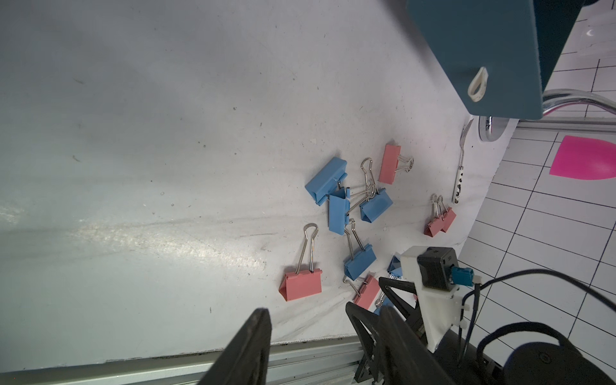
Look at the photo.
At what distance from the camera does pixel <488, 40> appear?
about 16.0 centimetres
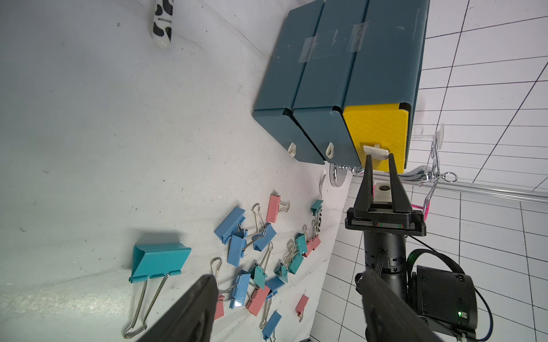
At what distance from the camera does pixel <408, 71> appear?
about 20.4 centimetres
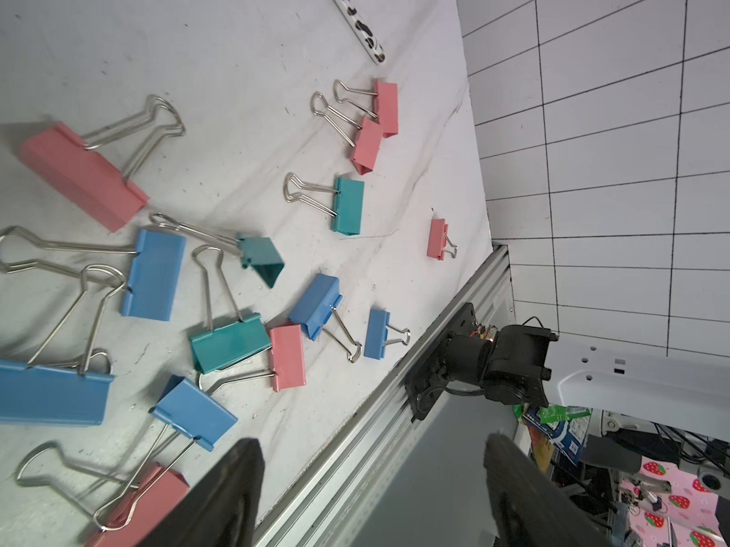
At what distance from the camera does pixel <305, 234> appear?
about 27.7 centimetres
